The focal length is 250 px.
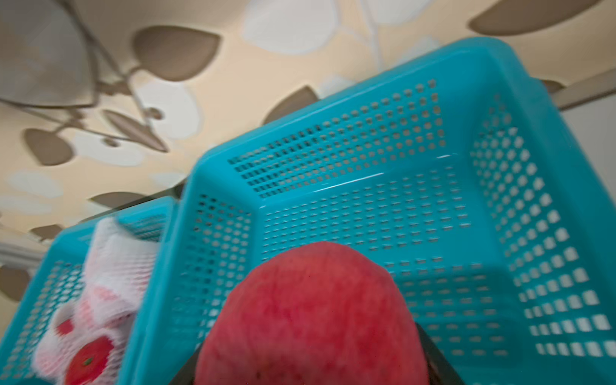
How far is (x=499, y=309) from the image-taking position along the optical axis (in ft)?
0.663

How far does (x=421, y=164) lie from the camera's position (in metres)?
0.290

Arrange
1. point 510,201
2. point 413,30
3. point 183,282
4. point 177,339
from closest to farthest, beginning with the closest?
point 510,201
point 413,30
point 177,339
point 183,282

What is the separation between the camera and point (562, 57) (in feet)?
0.793

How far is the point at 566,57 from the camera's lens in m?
0.242

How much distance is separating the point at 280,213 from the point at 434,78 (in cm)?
23.8

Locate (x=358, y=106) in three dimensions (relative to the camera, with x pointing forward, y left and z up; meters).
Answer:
(0.252, -0.050, 0.079)

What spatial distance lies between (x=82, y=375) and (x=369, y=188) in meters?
0.407

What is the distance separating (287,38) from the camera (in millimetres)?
230

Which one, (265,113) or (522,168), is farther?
(265,113)

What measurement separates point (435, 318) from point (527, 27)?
25.0 centimetres

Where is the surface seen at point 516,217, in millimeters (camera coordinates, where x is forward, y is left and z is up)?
(195, -161, -19)

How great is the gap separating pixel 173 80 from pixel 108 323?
31.3 cm

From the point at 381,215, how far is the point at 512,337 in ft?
0.477

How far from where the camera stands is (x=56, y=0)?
20.1cm

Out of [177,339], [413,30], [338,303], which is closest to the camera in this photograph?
[338,303]

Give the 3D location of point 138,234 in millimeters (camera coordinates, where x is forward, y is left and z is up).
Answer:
(399, 266, -62)

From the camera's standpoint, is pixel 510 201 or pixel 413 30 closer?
pixel 510 201

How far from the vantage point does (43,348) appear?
370 mm

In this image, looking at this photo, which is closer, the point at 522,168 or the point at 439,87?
the point at 522,168

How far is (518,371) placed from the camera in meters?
0.182

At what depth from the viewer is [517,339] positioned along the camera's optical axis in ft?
0.623

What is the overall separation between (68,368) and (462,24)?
0.557 metres
